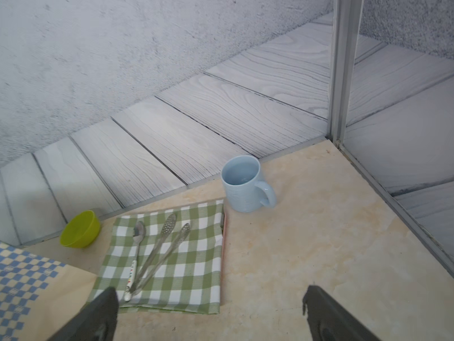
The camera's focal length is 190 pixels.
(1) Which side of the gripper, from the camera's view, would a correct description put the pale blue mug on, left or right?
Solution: Right
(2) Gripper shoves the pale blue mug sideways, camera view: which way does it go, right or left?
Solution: Right
